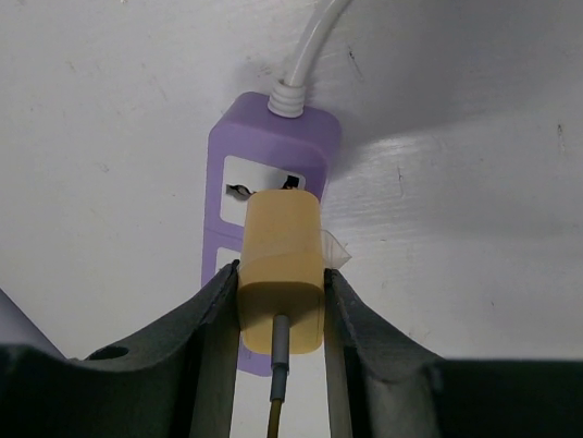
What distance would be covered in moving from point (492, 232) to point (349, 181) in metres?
0.070

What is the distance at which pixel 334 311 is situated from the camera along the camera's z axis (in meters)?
0.113

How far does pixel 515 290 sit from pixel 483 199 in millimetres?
57

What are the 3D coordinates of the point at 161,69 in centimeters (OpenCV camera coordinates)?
(-5.6, -6.4, 18.4)

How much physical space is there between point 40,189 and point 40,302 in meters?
0.114

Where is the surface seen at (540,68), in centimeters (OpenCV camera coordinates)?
(8.9, -5.4, 14.9)

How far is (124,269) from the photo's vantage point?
0.887 feet

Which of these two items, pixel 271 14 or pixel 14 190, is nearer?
pixel 271 14

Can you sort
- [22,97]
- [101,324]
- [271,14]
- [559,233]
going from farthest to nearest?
[101,324] → [22,97] → [559,233] → [271,14]

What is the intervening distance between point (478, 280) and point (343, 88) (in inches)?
4.62

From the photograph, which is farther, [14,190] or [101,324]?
[101,324]

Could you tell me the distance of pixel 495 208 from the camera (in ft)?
0.607

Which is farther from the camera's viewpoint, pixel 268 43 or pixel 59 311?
pixel 59 311

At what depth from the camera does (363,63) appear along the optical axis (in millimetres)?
163

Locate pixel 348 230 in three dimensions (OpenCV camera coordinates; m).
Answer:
(0.028, 0.006, 0.211)

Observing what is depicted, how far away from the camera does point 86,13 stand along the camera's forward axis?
0.583 feet

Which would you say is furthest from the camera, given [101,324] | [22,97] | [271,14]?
[101,324]

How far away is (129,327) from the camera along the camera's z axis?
308 millimetres

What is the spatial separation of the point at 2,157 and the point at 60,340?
17.0cm

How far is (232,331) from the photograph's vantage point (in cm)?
8.8

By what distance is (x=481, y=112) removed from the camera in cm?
16.3

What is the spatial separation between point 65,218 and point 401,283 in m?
0.198

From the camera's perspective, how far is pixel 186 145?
20.5 centimetres
